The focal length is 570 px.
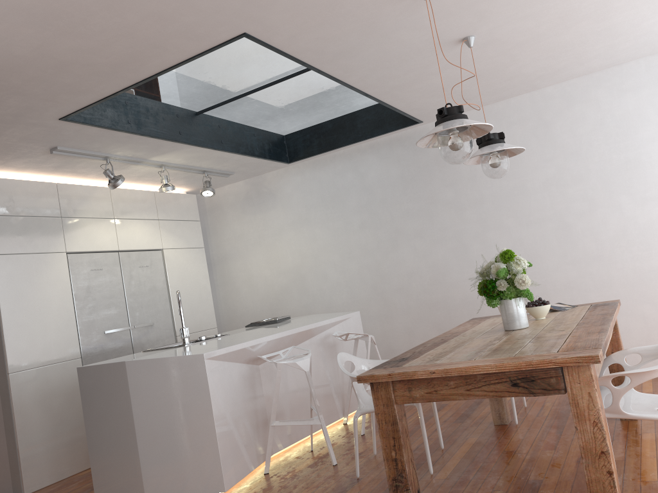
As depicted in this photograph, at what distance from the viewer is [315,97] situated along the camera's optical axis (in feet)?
16.5

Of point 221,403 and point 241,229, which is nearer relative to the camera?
point 221,403

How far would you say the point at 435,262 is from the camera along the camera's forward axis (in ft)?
17.8

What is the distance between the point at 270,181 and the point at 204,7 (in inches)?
146

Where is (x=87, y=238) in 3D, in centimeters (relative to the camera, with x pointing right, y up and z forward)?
(-217, 7, 513)

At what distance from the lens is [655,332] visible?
4548mm

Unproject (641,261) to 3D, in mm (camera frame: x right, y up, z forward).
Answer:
(2515, -121, 4584)

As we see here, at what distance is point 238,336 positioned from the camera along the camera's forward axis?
420 centimetres

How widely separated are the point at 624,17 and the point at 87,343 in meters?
4.79

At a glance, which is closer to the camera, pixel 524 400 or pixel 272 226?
pixel 524 400

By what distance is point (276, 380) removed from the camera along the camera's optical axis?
146 inches

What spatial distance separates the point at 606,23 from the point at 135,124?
10.9 ft

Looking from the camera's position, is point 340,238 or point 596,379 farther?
point 340,238

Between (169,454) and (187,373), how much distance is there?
0.50m

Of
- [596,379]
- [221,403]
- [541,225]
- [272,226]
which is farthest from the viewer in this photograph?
[272,226]

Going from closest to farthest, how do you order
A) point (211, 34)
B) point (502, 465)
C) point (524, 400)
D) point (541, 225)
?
point (211, 34) < point (502, 465) < point (524, 400) < point (541, 225)

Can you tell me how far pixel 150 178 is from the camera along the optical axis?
567 centimetres

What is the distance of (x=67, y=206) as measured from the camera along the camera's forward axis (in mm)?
5018

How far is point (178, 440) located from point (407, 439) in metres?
1.60

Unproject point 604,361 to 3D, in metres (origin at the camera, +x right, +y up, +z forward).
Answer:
(1.35, -0.57, 2.79)

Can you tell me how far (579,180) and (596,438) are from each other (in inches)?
127

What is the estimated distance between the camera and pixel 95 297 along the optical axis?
5.10 m

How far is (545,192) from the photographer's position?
4.92 m
